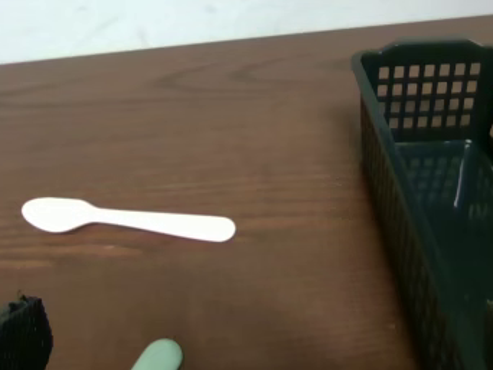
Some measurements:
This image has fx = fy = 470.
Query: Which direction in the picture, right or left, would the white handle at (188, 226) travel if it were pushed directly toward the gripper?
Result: right
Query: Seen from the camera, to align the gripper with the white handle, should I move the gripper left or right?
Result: left
